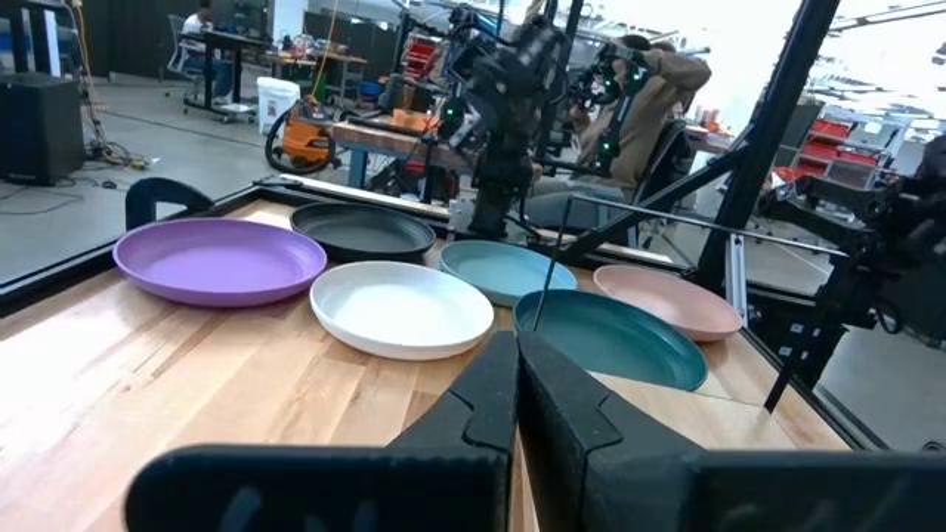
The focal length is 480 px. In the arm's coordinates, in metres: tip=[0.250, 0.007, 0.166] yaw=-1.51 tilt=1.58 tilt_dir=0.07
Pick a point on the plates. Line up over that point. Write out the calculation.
Plates: at (402, 308)
Where the gripper would land: below the image
Gap right in the image ≈ -0.061 m
Gap up in the image ≈ 0.378 m
Image right, in the arm's axes = (cos(yaw), sin(yaw)) = (cos(-1.51), sin(-1.51)) = (0.061, -0.998)
Image up, in the arm's axes = (-sin(yaw), cos(yaw)) = (0.998, 0.061)
Move = gap right × image right + gap up × image up = -0.061 × (0.061, -0.998) + 0.378 × (0.998, 0.061) = (0.374, 0.084) m
Goal = tip + move = (0.250, 0.007) + (0.374, 0.084) = (0.624, 0.091) m
Distance to move = √(0.374² + 0.084²) = 0.383 m
Already lined up (within 0.02 m)? 0.383 ≥ 0.02, so no
